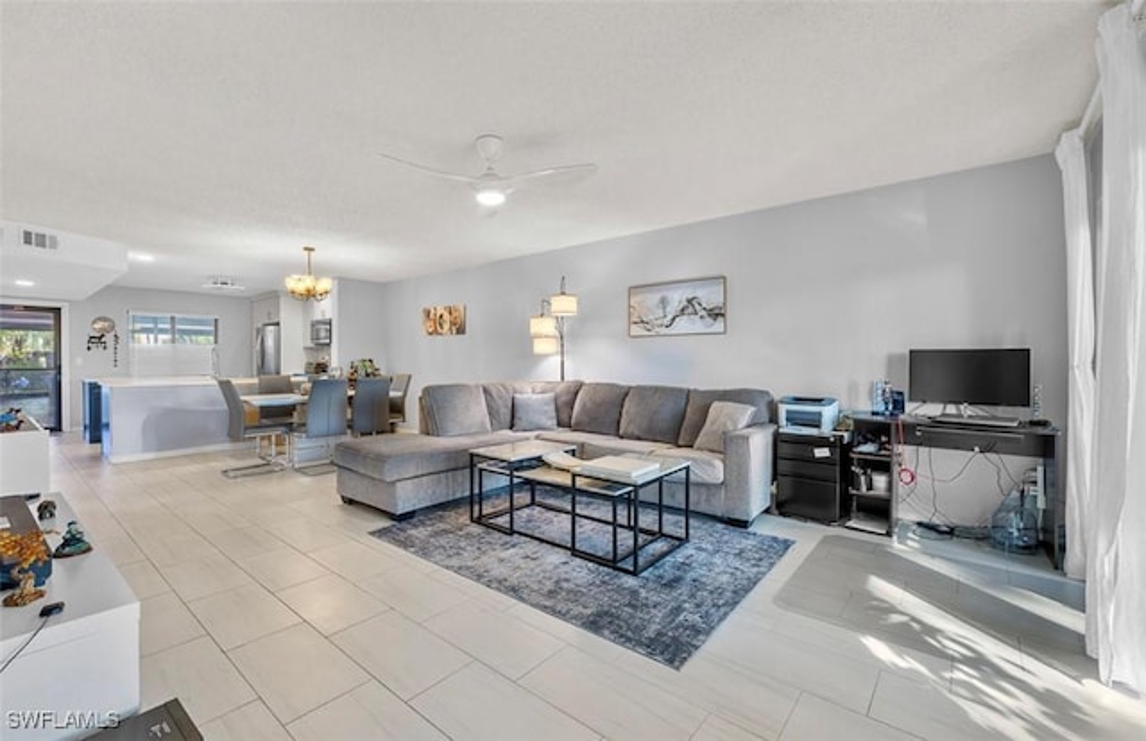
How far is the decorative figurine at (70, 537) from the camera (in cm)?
179.5
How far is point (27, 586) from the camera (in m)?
1.435
